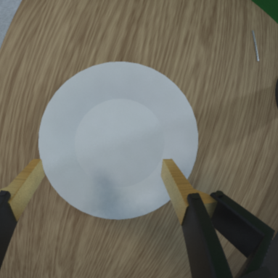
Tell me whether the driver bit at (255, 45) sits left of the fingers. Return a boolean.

false

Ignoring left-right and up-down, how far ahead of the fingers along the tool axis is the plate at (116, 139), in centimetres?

~9.8 centimetres

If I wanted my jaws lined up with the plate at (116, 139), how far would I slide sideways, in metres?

right by 0.013 metres

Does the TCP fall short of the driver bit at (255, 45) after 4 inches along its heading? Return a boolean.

true

